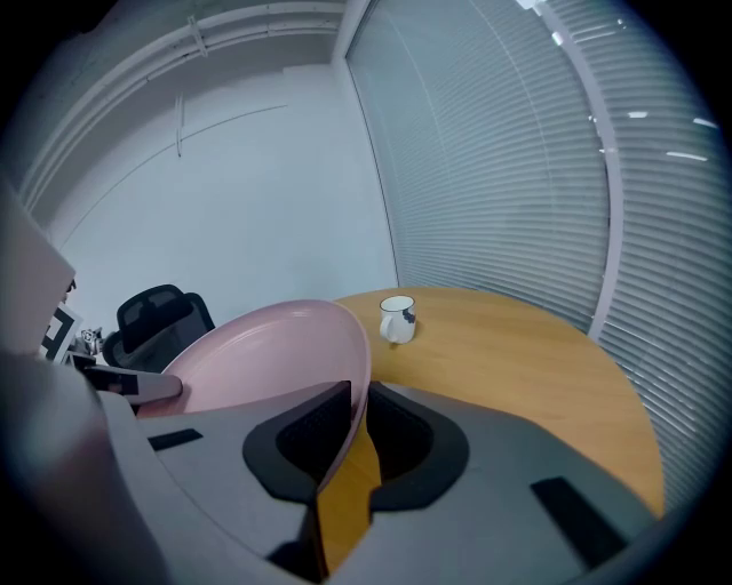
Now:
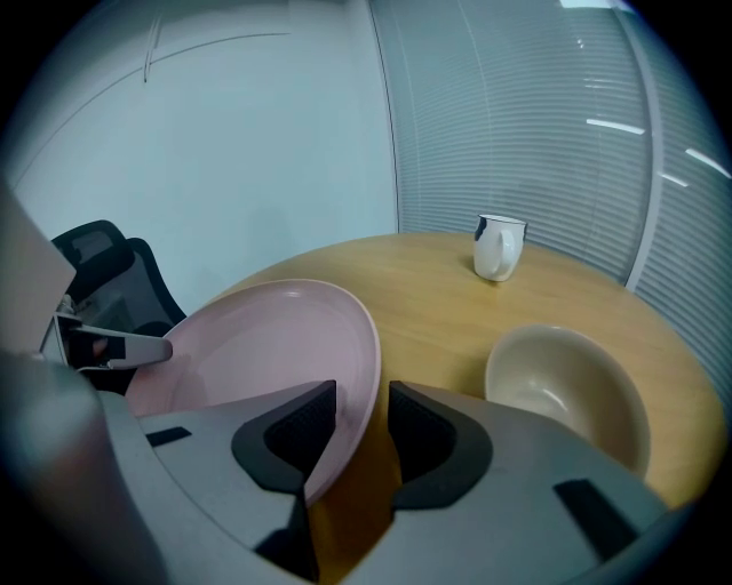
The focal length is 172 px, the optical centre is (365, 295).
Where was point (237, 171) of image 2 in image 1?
[262, 234]
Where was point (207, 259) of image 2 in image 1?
[243, 300]
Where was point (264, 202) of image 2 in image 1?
[285, 257]
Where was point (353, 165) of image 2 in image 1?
[352, 221]
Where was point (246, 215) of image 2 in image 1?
[271, 267]
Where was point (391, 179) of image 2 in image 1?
[386, 229]
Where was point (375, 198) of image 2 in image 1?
[373, 246]
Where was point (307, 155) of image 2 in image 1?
[314, 218]
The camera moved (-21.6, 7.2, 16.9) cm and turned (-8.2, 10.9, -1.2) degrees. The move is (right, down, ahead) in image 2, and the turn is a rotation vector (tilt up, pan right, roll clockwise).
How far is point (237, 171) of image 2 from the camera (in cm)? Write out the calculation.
Match in image 1: (262, 234)
Lens distortion: too large to triangulate
Depth ≈ 67.2 cm
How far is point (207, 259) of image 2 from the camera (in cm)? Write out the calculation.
Match in image 1: (243, 300)
Lens distortion: too large to triangulate
Depth ≈ 79.9 cm
